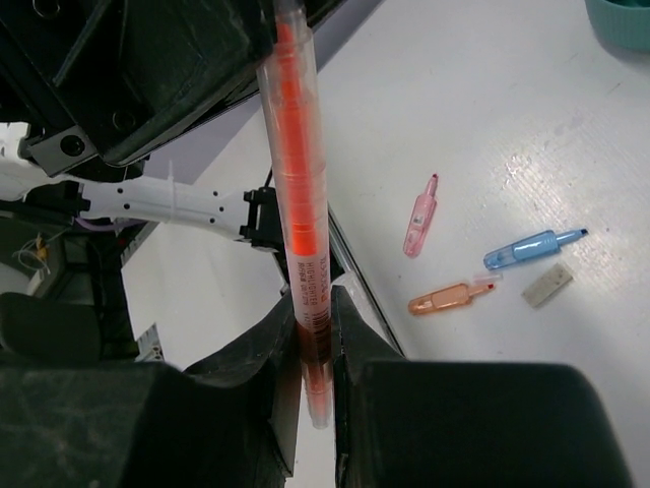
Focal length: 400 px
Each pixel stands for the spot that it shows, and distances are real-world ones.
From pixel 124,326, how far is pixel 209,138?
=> around 74.4in
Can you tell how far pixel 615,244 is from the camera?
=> around 16.4in
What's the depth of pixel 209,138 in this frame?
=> around 31.8in
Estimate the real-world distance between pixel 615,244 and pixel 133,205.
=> around 21.1in
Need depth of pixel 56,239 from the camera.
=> around 92.6in
